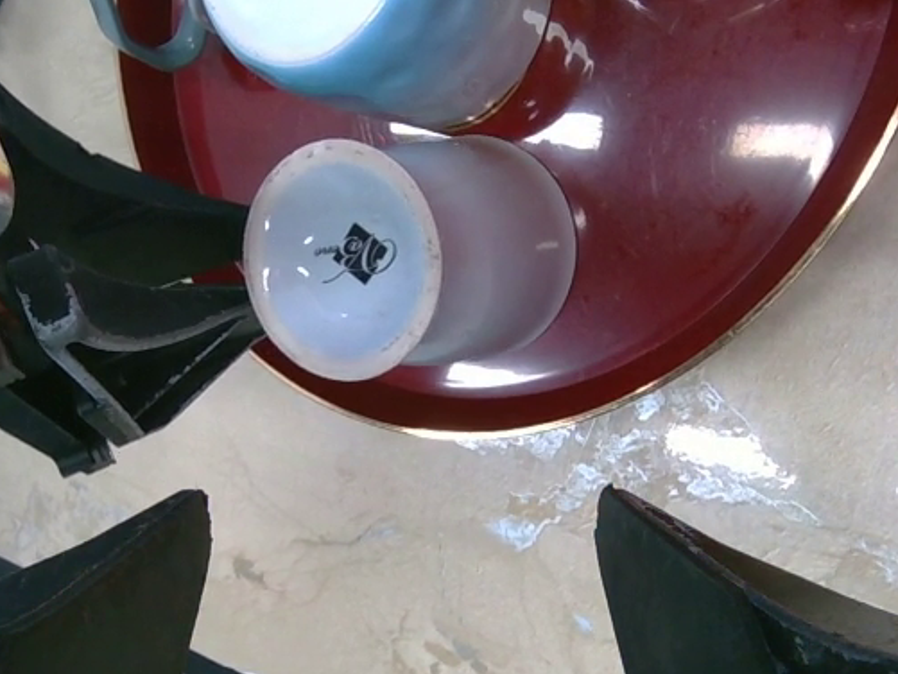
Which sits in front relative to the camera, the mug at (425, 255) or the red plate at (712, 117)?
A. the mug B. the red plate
A.
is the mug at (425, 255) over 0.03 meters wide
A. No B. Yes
B.
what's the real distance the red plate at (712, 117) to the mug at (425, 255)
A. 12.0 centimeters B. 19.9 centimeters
A.
